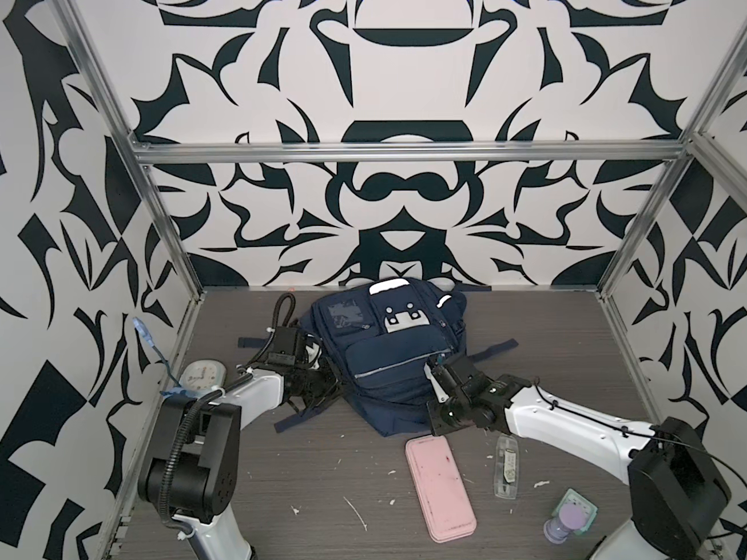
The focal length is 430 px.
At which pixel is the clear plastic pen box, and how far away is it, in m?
(506, 447), 0.928 m
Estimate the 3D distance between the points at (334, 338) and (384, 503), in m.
0.399
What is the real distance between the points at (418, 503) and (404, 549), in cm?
8.8
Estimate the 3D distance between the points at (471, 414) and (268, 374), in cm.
32.1
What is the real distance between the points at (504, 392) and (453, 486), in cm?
31.5
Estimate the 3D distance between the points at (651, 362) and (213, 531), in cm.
106.8
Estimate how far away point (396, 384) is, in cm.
94.5
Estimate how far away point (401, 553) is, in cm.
80.7
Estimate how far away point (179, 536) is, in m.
0.521
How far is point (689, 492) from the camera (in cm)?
47.9
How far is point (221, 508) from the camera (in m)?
0.512
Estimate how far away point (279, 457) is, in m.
0.925
